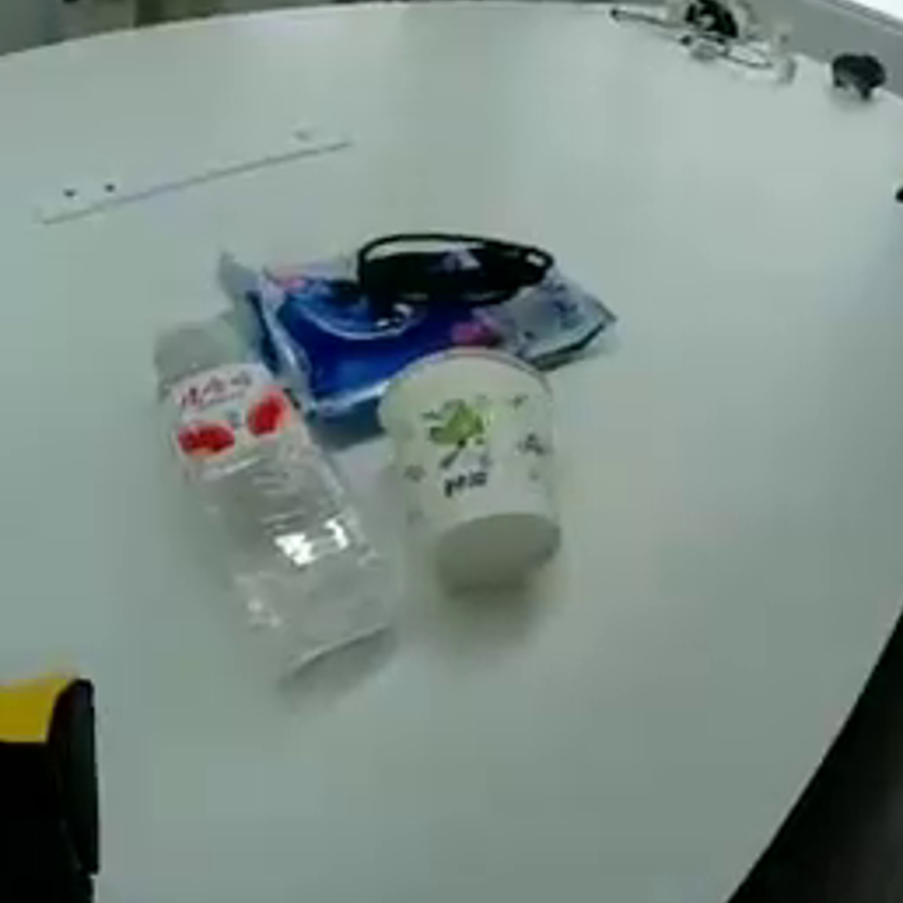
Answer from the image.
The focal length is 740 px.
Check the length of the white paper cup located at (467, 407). around 9.9 cm
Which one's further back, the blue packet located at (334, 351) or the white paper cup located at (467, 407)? the blue packet
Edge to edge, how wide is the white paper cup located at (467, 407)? around 6.2 cm
